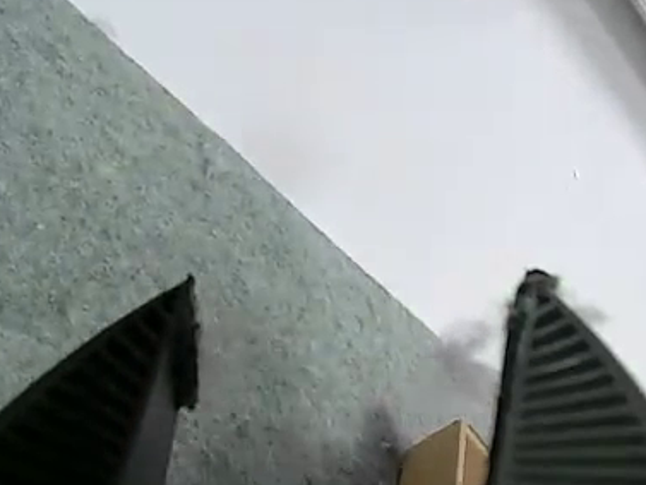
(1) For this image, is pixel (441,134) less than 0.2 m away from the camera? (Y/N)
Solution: N.
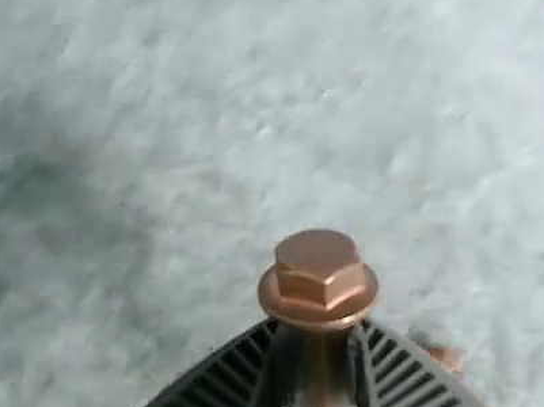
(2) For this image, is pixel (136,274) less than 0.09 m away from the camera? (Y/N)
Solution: N.
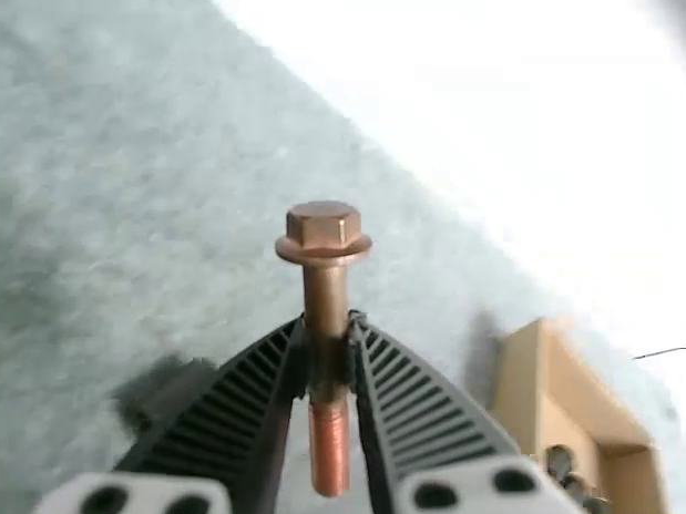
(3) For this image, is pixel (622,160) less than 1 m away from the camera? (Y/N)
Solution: Y.
